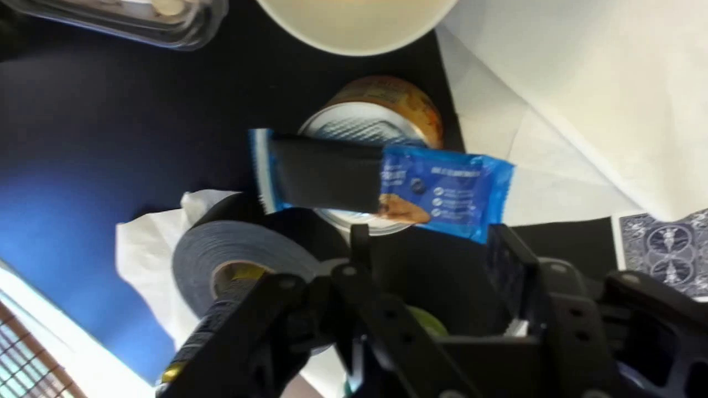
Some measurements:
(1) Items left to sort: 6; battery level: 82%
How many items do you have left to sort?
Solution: I have 6 items left to sort.
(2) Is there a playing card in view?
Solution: Yes, a patterned playing card is at the right edge.
(3) Based on this photo, what's the distance between point (565, 33) and the orange can at (377, 122) in m? Number only.
Solution: 0.117
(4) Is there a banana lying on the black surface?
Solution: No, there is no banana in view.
(5) Distance between point (520, 16) and point (600, 96) please
[m] Number only.
Solution: 0.067
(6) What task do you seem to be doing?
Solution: Picking up a snack packet
